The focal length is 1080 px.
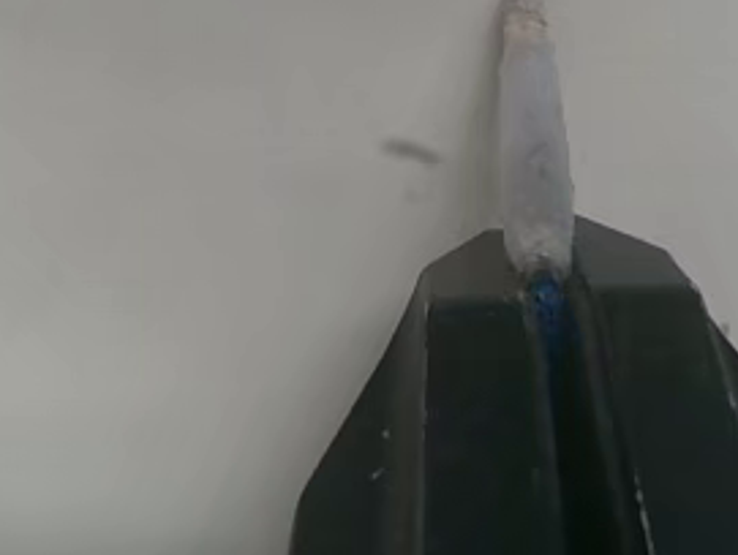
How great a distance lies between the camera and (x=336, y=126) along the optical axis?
0.108 meters

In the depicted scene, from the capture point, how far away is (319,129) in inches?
4.26

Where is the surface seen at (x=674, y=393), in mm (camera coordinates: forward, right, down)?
(67, 19, 7)

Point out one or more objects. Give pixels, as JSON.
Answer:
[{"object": "thin dark-blue lace", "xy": [543, 308]}]

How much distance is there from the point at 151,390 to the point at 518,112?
0.042 meters

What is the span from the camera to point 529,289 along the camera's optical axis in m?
0.079

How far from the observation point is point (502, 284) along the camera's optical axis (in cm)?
7.8

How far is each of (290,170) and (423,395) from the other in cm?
4.4

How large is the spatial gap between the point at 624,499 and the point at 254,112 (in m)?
0.061

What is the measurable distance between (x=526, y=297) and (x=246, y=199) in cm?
3.7

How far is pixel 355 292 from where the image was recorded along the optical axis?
0.328ft

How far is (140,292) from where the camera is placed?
99 millimetres

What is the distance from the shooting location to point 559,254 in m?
0.085

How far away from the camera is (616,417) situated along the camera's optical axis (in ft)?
0.215

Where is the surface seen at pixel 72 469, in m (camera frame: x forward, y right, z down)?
(0.091, -0.024, 0.015)
